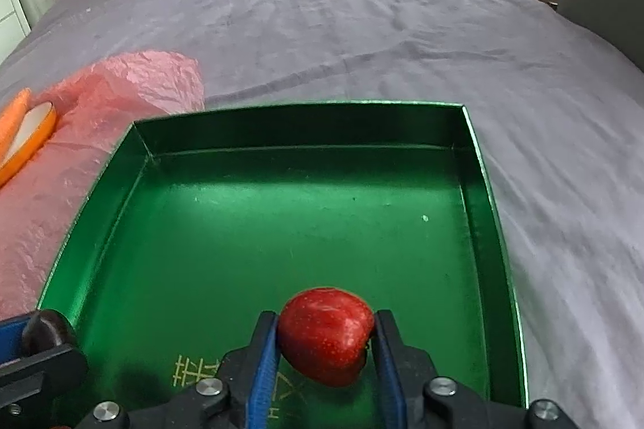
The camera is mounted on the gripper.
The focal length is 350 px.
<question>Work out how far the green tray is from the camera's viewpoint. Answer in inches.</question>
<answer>7.6 inches</answer>
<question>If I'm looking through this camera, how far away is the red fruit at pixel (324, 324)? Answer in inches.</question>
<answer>4.0 inches</answer>
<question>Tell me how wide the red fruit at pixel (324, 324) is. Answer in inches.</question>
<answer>1.1 inches</answer>
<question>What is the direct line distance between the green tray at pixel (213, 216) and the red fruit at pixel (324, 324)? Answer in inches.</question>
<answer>4.6 inches</answer>
